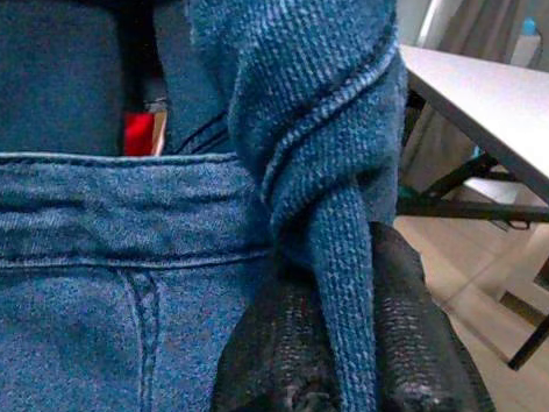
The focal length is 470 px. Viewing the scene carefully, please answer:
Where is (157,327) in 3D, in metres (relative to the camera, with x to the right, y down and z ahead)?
(-0.026, 0.028, 0.108)

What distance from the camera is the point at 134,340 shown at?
0.107 m

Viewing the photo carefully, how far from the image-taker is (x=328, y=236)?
0.207ft

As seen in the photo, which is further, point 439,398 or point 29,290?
point 29,290

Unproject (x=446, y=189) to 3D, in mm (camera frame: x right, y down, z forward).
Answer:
(269, -26, 724)

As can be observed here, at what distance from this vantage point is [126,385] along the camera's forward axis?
0.347ft

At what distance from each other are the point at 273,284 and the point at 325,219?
1.4cm

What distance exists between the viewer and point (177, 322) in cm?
10.9

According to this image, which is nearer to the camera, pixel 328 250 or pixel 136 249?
pixel 328 250

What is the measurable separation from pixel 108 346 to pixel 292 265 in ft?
0.189

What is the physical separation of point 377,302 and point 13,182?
7.9 centimetres

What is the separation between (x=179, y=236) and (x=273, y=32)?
0.190ft

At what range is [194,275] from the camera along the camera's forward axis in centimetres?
11.1

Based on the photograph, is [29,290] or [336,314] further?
[29,290]

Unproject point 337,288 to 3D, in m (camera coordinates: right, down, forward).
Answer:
(0.008, 0.011, 0.062)

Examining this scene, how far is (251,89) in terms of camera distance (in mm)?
67

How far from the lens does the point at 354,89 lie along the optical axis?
0.207 feet

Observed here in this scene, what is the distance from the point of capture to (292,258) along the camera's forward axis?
71 millimetres

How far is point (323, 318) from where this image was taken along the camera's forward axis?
0.063m

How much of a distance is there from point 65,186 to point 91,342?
0.116ft
